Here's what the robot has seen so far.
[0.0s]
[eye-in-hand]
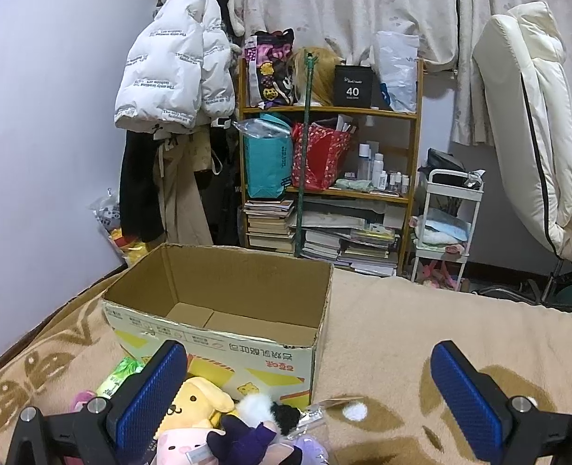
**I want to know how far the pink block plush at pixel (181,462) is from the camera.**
About 171 mm

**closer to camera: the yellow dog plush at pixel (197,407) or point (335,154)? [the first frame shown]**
The yellow dog plush at pixel (197,407)

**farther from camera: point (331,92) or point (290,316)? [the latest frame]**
Point (331,92)

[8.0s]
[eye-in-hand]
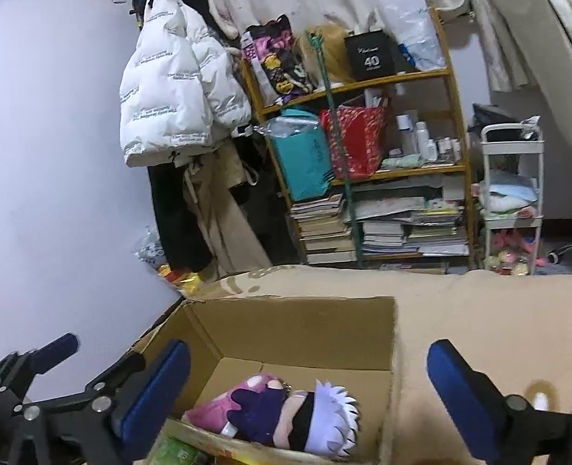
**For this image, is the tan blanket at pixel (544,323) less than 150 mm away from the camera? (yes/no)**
No

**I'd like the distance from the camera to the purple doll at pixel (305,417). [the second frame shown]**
About 205 mm

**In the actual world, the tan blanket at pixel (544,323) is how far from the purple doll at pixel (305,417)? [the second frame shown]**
About 313 mm

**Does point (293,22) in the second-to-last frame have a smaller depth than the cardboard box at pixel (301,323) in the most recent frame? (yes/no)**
No

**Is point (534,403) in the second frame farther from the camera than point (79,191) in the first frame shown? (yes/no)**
No

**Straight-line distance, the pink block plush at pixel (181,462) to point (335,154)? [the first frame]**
About 1063 mm

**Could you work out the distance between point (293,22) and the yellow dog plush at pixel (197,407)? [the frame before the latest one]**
About 1397 mm

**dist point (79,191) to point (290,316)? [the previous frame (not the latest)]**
About 1147 mm

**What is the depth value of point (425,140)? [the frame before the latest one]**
About 1158 mm

